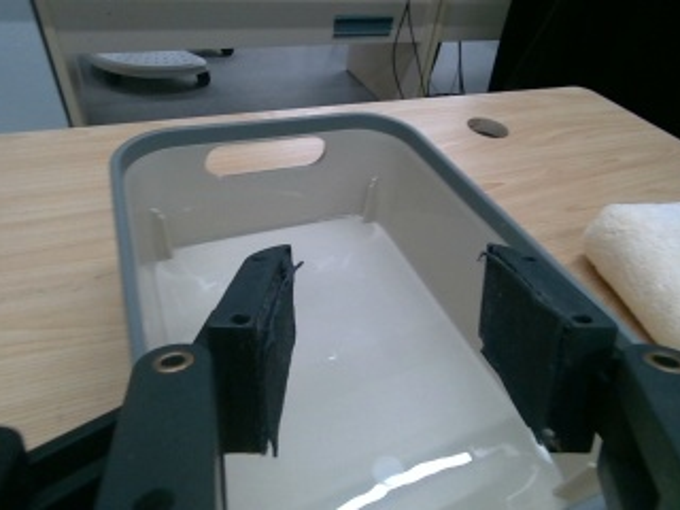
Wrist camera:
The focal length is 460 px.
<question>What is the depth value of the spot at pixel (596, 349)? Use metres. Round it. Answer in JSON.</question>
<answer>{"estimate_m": 0.07}</answer>
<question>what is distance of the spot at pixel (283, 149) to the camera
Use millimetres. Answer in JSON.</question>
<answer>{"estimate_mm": 444}</answer>
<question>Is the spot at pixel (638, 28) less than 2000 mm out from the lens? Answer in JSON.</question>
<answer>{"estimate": true}</answer>
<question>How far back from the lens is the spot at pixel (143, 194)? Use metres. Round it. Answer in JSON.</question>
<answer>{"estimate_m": 0.28}</answer>
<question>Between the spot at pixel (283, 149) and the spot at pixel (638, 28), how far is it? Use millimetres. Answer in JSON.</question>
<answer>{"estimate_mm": 1132}</answer>
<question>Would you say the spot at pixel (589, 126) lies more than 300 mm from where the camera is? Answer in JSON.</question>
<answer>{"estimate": true}</answer>
